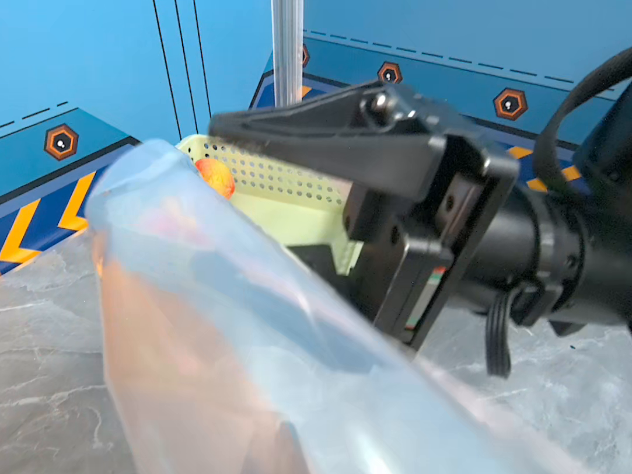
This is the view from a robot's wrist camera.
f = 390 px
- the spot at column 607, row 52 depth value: 519mm
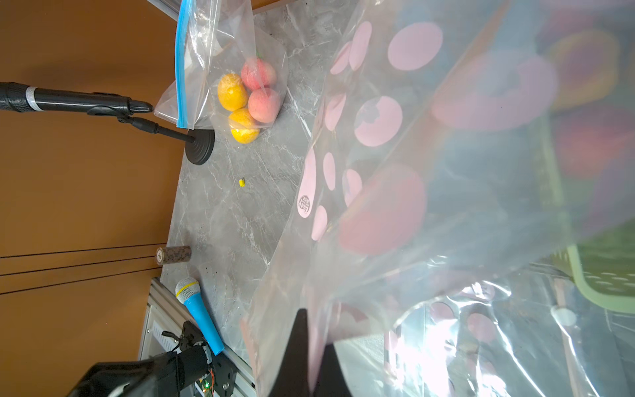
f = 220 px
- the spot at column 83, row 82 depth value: 489mm
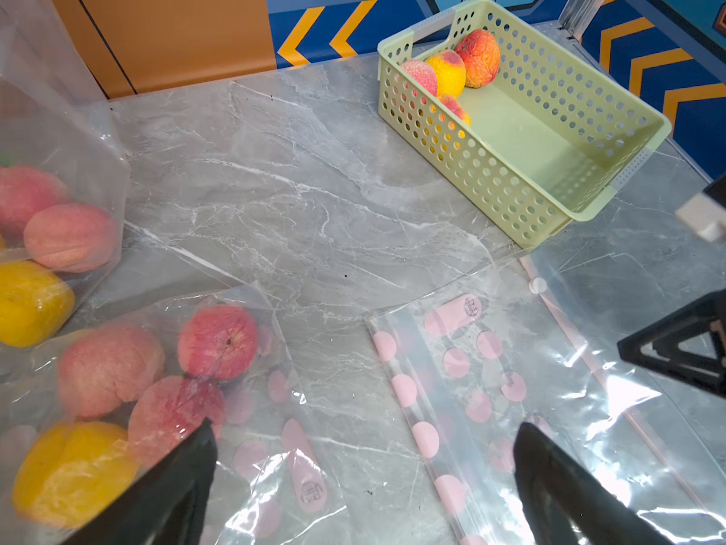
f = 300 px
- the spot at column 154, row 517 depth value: 69mm
